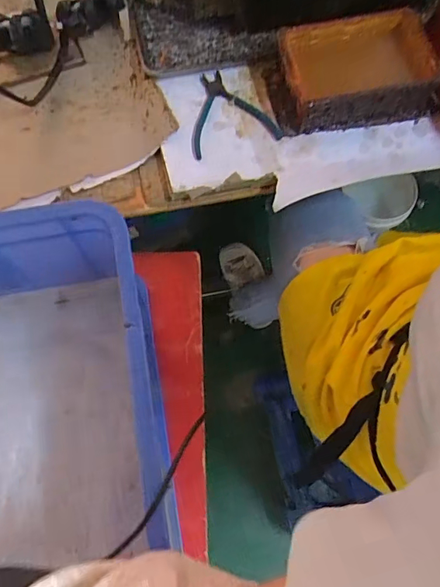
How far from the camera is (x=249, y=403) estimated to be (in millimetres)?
1276

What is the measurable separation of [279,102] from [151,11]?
272mm

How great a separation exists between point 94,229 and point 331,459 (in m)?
0.366

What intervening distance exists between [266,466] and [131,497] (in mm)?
769

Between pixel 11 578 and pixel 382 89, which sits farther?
pixel 382 89

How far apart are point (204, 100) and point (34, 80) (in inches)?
11.14

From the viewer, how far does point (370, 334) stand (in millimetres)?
516

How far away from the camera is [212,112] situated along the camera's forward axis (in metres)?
0.668

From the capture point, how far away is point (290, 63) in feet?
2.007

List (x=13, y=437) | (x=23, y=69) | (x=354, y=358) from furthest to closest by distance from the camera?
(x=23, y=69) > (x=13, y=437) > (x=354, y=358)

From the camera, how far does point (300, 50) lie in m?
0.624

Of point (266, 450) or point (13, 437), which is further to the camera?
point (266, 450)

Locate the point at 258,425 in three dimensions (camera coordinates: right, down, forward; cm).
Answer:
(10.8, 36.8, 126.6)

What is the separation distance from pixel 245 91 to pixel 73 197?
30.4 centimetres

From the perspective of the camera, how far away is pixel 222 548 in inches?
45.67

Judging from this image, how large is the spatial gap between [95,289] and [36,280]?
0.261 feet

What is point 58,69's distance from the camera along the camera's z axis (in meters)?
0.724

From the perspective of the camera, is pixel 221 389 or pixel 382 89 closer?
pixel 382 89

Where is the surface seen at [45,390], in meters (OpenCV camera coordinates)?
(-0.229, 0.127, 0.590)

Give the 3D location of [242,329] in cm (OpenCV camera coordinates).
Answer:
(6.7, 10.8, 135.7)

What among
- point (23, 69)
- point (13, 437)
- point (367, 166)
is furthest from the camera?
point (23, 69)

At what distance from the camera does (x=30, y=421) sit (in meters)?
0.575

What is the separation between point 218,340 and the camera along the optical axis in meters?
1.352
